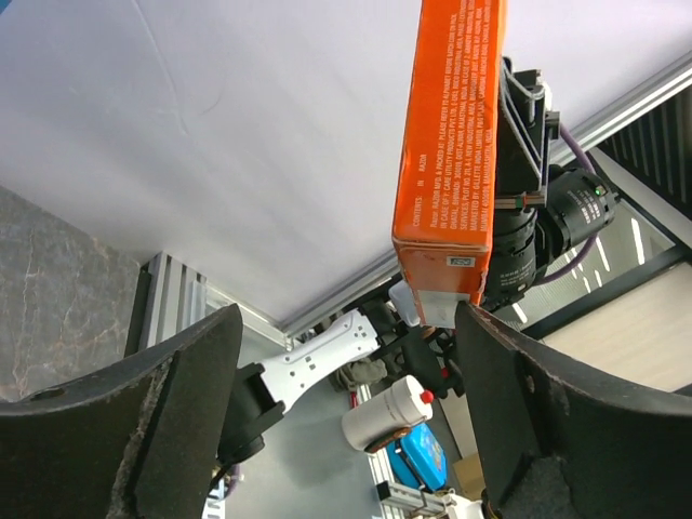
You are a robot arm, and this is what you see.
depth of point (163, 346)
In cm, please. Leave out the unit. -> 10.4
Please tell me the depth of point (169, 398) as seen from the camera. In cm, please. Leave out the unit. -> 8.9
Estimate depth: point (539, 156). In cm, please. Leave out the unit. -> 23.9
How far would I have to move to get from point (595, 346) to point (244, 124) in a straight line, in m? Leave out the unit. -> 3.957
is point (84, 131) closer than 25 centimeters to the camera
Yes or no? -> No.
